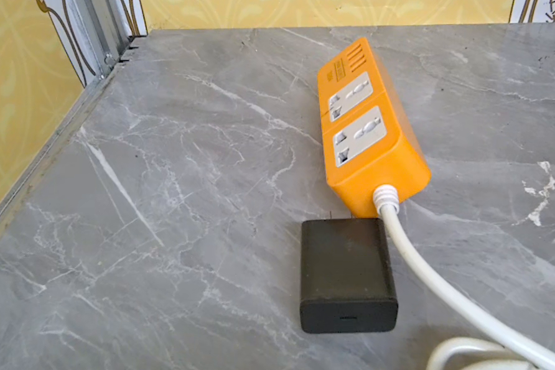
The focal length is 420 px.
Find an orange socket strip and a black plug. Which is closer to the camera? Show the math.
Orange socket strip: pixel (369, 125), depth ≈ 25.0 cm
Black plug: pixel (345, 277), depth ≈ 20.7 cm
Compare the depths: 20.7 < 25.0
Answer: black plug
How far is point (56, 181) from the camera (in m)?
0.314
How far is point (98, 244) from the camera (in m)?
0.269
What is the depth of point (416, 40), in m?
0.434
